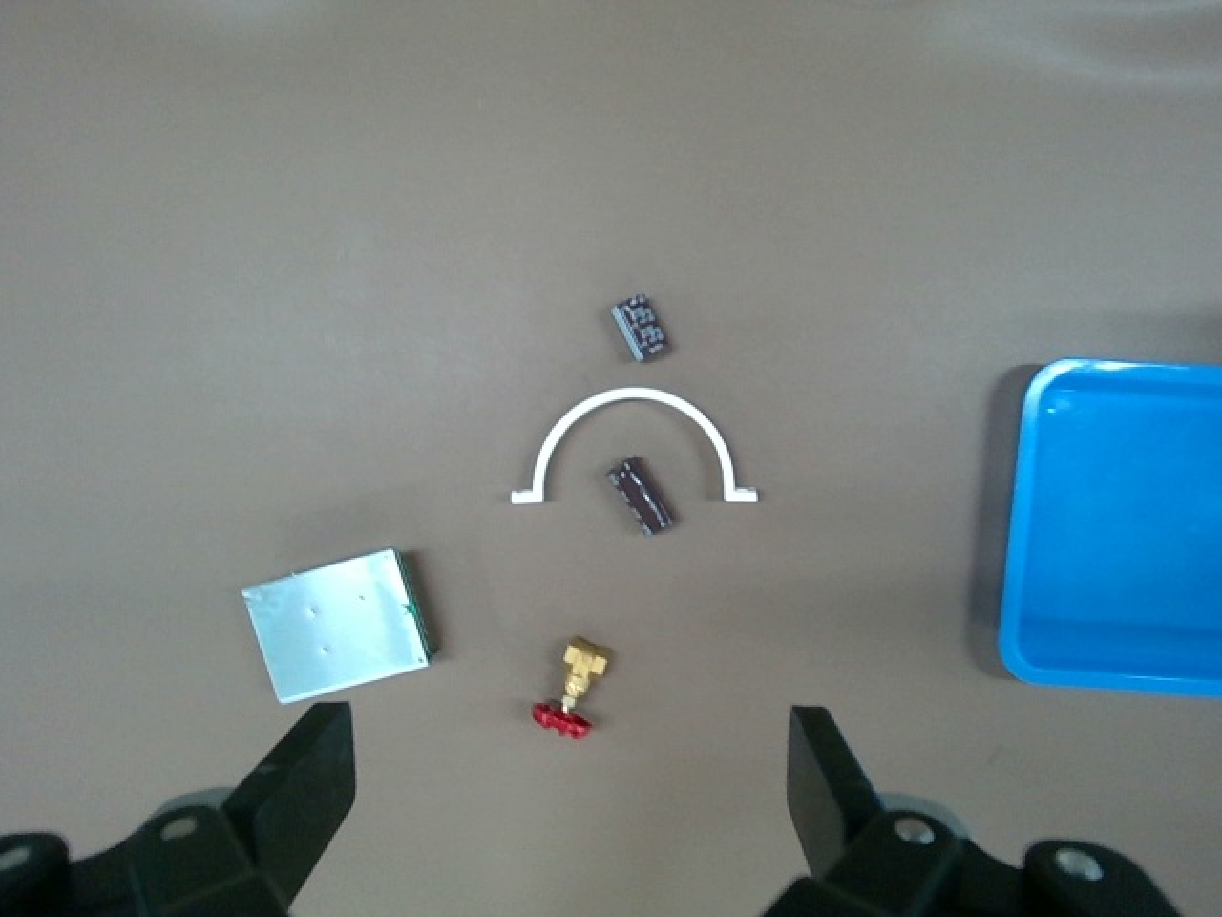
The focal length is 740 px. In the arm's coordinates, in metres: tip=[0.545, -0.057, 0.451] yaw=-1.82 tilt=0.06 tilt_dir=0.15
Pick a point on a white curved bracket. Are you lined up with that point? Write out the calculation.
White curved bracket: at (736, 495)
Where the gripper would land: (618, 520)
Gap right in the image ≈ 0.095 m
Gap up in the image ≈ 0.022 m
Image right, in the arm's axes = (cos(yaw), sin(yaw)) = (cos(-1.82), sin(-1.82)) = (-0.247, -0.969)
Image up, in the arm's axes = (-sin(yaw), cos(yaw)) = (0.969, -0.247)
Move = gap right × image right + gap up × image up = 0.095 × (-0.247, -0.969) + 0.022 × (0.969, -0.247) = (-0.002, -0.097) m
New position = tip + move = (0.545, -0.057) + (-0.002, -0.097) = (0.543, -0.154) m
Length of the move = √((-0.002)² + (-0.097)²) = 0.097 m
Lined up (within 0.02 m)? 0.097 ≥ 0.02, so no
